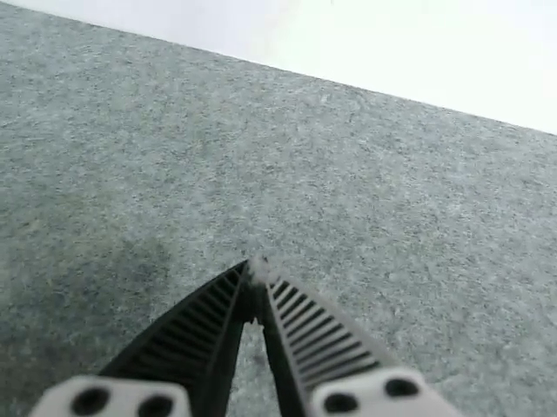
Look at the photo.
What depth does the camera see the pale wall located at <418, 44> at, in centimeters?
~31.4 cm.
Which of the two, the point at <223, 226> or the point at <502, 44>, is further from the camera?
The point at <502, 44>.
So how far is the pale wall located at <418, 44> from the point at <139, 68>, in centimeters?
~23.1 cm.
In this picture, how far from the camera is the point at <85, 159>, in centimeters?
~27.0 cm.
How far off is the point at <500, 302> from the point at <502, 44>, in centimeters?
~19.6 cm.
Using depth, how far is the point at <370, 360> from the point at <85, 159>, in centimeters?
~24.9 cm.
